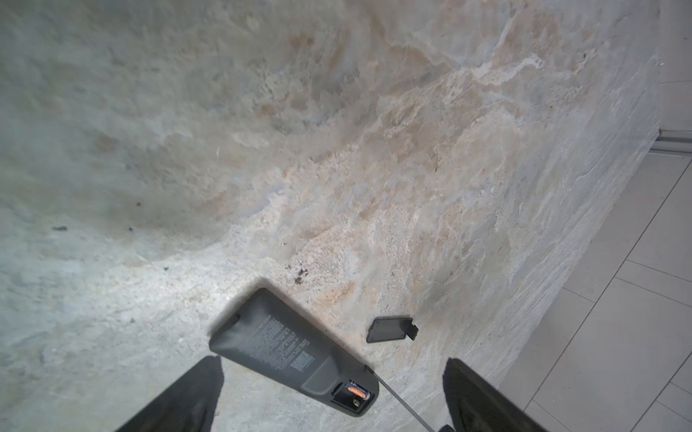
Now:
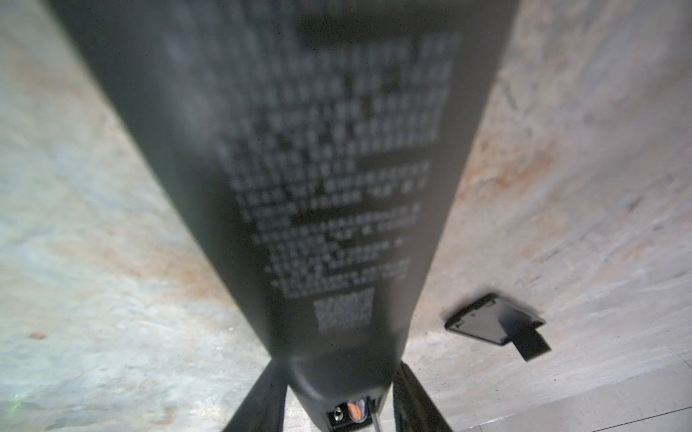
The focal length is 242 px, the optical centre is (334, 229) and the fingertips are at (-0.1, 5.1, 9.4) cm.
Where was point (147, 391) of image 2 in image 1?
out of view
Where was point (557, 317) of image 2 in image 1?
[420, 313]
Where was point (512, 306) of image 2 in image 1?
[387, 320]
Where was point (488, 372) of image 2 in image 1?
[423, 357]
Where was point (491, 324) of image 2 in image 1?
[390, 330]
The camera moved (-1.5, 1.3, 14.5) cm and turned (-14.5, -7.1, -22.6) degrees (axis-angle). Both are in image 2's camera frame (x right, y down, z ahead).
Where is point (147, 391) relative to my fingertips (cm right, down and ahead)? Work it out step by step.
In image 1: out of view, so can't triangulate
Depth by eye ≈ 9.8 cm
Right of the camera ≈ -7.6 cm
Down from the camera ≈ 6.1 cm
From the fingertips = (right, down, depth) - fingertips = (-7.6, 6.1, 9.8) - (-0.1, 5.1, 9.4) = (-7.5, 1.0, 0.4) cm
If I closed now, would that point be between the fingertips? no
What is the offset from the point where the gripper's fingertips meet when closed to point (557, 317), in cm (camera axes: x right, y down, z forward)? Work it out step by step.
In image 1: (420, 313)
Lens distortion: small
Corrected for the turn = (420, 313) rotated by (14.5, 7.1, 22.6) degrees = (420, 283)
Disparity in x = 420 - 557 = -137 px
Pixels from centre = 420 - 334 = 86 px
Depth = (focal length * move right - pixels from centre * move ahead) / disparity = (242 * (-1.5) - 86 * 14.5) / (-137) = (-363 - 1247) / (-137) = -1610 / (-137) = 11.8 cm
Right of the camera ≈ 11.0 cm
Down from the camera ≈ 4.0 cm
From the fingertips = (right, down, depth) - fingertips = (11.0, 4.0, 11.8) - (-0.1, 5.1, 9.4) = (11.1, -1.1, 2.4) cm
If I closed now, would that point be between the fingertips? no
